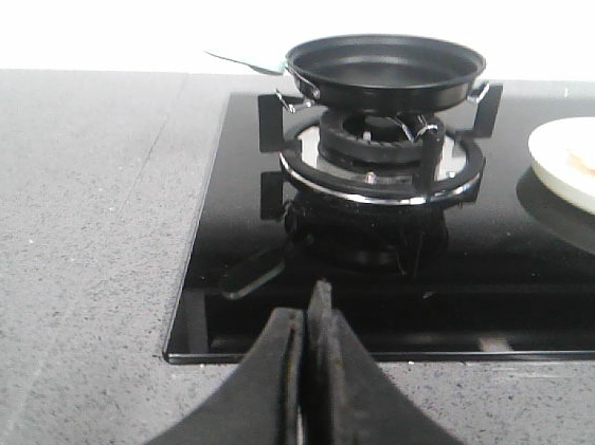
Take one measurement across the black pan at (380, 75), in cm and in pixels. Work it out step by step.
Physical span ≈ 13.4 cm
Opposite edges: (293, 75), (478, 75)
Apparent span = 478 - 293 = 185 px
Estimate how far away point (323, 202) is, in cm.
39.6
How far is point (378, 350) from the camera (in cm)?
27.0
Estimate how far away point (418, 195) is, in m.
0.39
